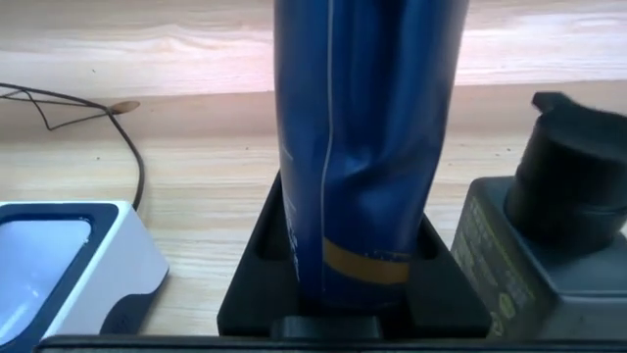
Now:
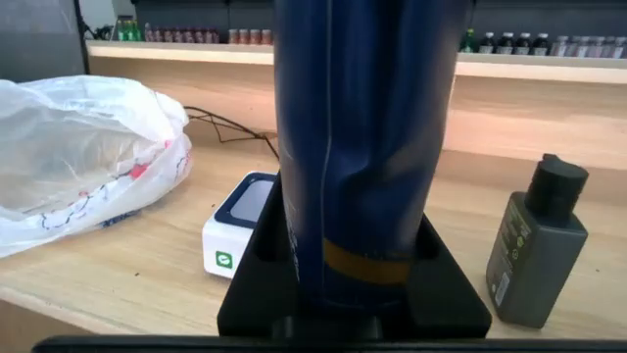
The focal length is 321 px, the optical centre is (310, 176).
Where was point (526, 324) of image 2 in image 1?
out of view
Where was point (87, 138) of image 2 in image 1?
out of view
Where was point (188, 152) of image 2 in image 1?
out of view
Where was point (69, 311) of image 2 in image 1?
out of view
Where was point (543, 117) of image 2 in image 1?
[483, 23]
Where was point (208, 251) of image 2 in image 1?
out of view
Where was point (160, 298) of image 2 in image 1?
out of view
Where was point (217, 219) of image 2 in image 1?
out of view
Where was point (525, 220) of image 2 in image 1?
[512, 256]
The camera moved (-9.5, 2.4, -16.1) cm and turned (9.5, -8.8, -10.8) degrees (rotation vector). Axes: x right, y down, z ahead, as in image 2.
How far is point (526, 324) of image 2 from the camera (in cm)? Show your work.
Same point in image 1: out of view, so can't triangulate
Depth by eye: about 27.8 cm
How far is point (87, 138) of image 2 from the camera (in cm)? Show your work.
Same point in image 1: out of view, so can't triangulate
Depth by eye: about 55.1 cm
